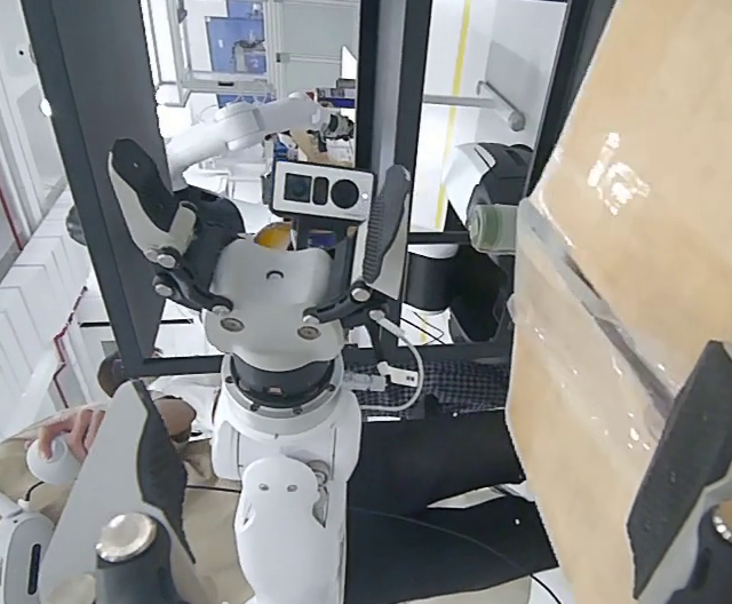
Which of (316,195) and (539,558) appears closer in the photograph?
(316,195)

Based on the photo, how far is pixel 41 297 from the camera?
201.18 inches

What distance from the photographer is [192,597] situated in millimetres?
77

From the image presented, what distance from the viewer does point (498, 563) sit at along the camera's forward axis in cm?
86.1

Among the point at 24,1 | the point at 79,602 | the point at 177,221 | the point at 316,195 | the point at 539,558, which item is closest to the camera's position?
the point at 79,602

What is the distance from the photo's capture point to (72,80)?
1.776 ft

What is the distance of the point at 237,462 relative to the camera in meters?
0.399

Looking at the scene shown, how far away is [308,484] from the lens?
1.254ft

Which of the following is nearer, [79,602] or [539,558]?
[79,602]

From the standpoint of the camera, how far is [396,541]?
0.843 m

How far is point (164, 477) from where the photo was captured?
9.9 cm

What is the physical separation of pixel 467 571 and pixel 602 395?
2.629 ft

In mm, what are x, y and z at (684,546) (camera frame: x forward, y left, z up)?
(67, -42, -33)

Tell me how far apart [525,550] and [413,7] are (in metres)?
0.807

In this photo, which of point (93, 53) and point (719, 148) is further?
point (93, 53)

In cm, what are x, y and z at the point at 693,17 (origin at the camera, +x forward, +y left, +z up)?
(11.1, -7.1, 6.3)

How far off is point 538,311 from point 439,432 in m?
0.735

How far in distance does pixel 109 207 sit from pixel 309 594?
1.439 ft

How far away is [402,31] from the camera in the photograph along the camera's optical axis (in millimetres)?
517

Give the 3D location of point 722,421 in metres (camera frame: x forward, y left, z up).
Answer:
(0.076, -0.053, -0.018)

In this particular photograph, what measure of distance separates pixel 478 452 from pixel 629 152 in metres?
0.812

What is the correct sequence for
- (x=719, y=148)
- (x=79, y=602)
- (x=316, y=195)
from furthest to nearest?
1. (x=316, y=195)
2. (x=719, y=148)
3. (x=79, y=602)
